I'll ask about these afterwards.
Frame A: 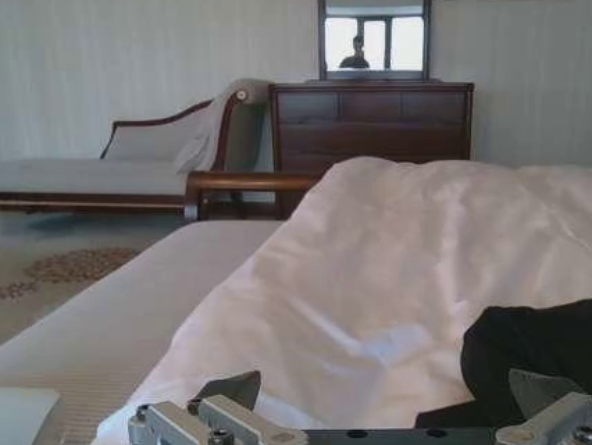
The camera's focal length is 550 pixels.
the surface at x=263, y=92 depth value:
3.19 m
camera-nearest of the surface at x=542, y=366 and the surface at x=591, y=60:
the surface at x=542, y=366
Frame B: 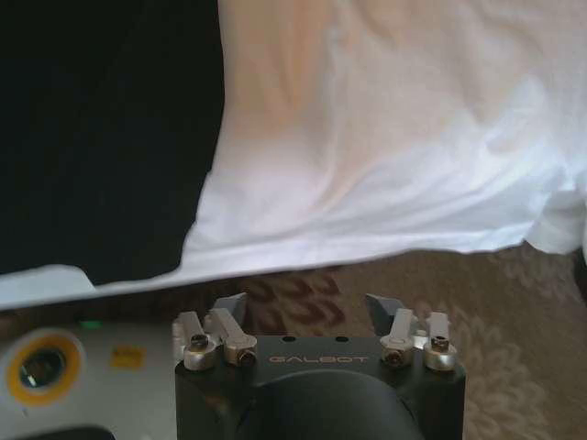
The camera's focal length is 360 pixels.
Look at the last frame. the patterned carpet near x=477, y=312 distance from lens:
0.90 m
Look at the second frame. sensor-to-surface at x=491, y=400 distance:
0.84 m
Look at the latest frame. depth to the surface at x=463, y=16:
0.27 m
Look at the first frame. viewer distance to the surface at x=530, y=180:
1.32 m
